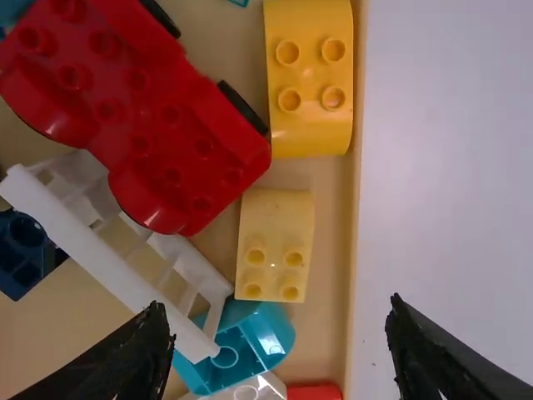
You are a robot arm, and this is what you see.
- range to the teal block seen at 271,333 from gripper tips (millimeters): 63
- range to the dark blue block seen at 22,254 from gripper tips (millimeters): 102
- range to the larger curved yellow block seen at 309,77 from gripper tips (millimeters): 84
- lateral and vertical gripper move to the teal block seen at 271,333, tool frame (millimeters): left: 1 and down: 49
